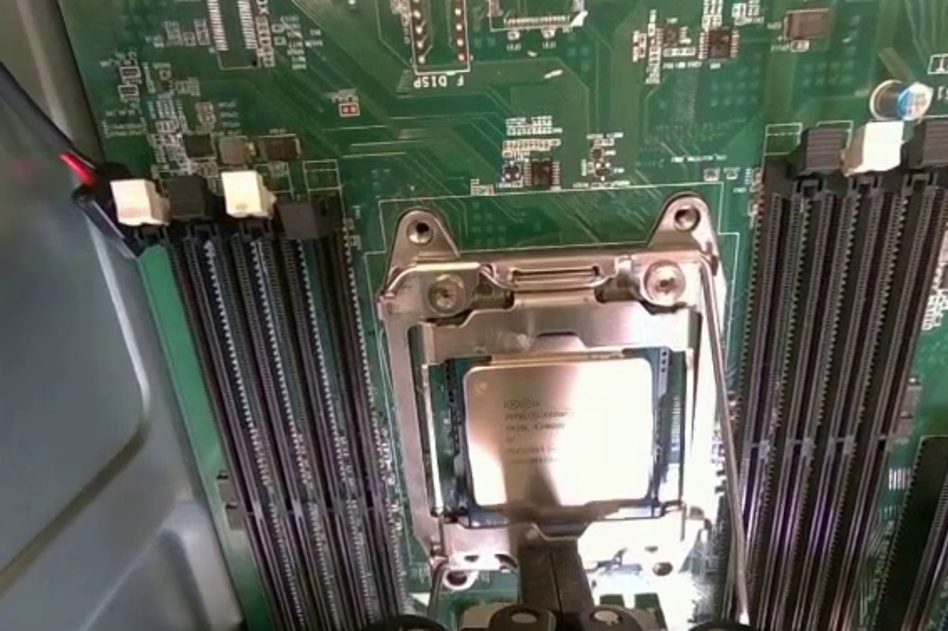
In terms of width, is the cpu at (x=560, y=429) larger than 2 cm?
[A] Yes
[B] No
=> A
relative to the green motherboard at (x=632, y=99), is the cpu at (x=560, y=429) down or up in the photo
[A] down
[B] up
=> A
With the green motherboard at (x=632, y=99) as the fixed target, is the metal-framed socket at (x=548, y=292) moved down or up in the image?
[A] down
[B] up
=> B
